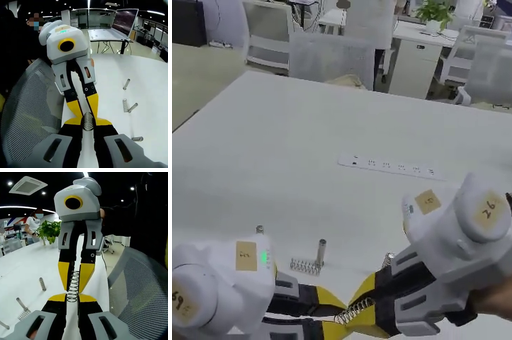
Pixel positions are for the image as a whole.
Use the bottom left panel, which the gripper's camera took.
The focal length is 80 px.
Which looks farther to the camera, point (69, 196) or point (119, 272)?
point (119, 272)

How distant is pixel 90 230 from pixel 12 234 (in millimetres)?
5678

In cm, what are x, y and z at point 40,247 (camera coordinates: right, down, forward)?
(-55.7, -11.1, 84.7)

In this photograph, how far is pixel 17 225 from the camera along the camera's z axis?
2466mm

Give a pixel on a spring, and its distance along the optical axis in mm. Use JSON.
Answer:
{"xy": [43, 284], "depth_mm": 227}

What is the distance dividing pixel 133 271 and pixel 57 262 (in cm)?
43.3

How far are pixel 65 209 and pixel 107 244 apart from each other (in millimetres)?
3174

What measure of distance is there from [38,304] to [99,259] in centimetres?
45.0

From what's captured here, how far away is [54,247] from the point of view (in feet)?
2.65

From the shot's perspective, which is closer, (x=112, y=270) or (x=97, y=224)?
(x=97, y=224)

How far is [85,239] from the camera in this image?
13.0 centimetres

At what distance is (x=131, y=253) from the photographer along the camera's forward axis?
0.807ft

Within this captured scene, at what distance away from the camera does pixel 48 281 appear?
0.29 meters

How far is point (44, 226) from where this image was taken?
27.13 inches

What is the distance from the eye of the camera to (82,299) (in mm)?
84

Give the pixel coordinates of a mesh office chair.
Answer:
(143, 288)

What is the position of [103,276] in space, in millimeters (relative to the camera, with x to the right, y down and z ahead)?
(98, 96, 347)

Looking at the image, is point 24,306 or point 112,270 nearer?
point 24,306

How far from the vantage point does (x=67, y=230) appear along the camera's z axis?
0.438 feet
